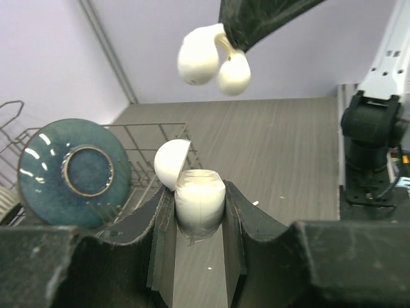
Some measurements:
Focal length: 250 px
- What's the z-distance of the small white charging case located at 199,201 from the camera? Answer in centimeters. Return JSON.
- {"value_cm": 10.9}
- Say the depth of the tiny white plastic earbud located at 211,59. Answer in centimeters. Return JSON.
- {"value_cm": 8.3}
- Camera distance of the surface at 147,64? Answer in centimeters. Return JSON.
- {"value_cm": 86.7}
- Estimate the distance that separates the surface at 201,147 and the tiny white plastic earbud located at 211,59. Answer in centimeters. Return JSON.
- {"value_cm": 56.5}
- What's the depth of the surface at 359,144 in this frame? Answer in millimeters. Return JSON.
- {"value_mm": 433}
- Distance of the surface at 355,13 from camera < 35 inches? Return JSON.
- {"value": true}
